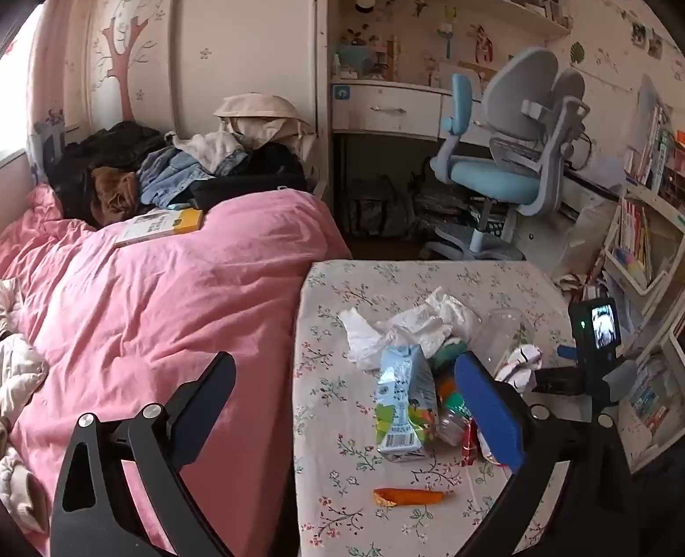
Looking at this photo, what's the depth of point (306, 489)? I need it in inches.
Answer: 7.9
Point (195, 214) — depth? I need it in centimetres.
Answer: 60.0
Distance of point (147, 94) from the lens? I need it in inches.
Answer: 29.3
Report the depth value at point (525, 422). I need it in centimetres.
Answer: 6.0
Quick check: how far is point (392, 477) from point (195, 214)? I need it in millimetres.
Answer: 671
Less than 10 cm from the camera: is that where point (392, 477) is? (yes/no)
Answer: no
